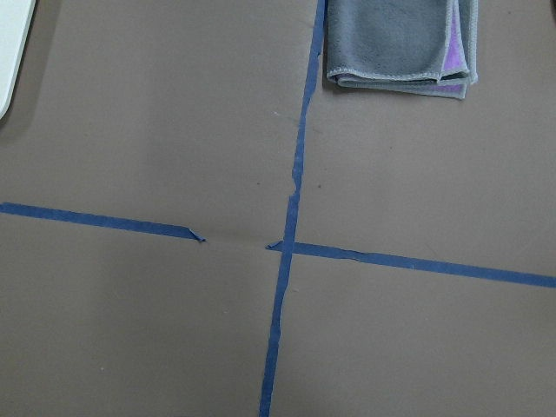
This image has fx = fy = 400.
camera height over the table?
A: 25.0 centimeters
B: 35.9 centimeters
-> B
